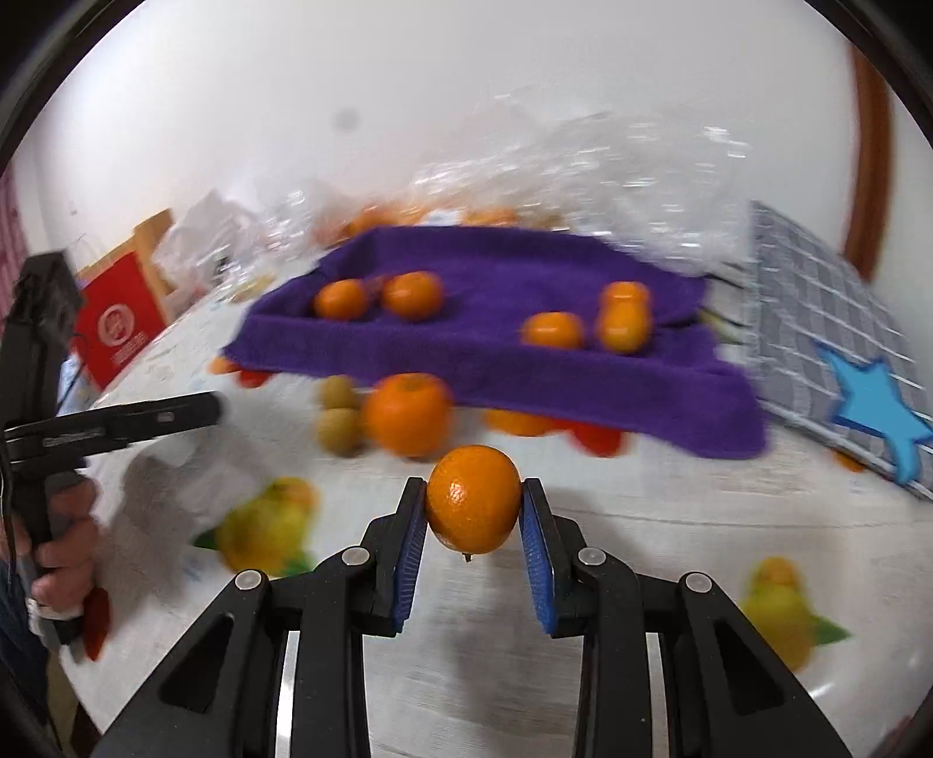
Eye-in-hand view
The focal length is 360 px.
**Question:** Fingers open to 1 cm. Is the small orange located at 474,499 narrow enough for them? (Y/N)
**Answer:** N.

**Question:** Does moving the small orange located at 474,499 to where the purple towel located at 525,362 is mean moving it farther from the camera or closer to the camera?
**Answer:** Farther.

**Question:** If the small orange located at 474,499 were slid to the purple towel located at 525,362, which way would it move in the image, down or up?
**Answer:** Up.

